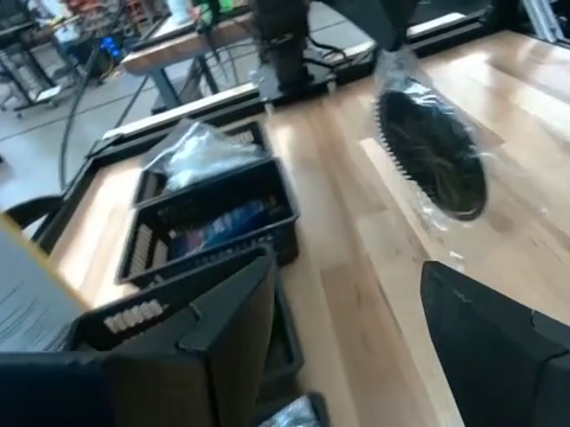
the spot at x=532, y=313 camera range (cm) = 7
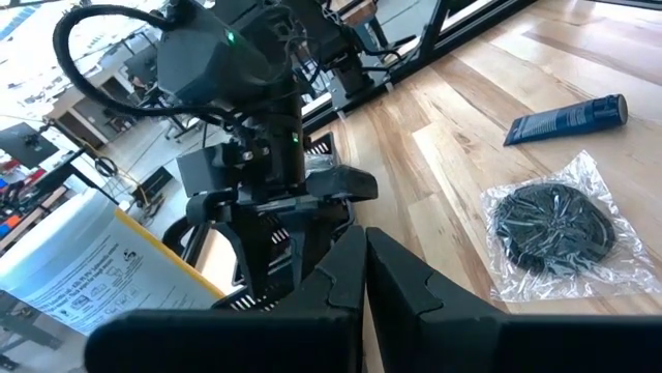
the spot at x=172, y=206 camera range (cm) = 360
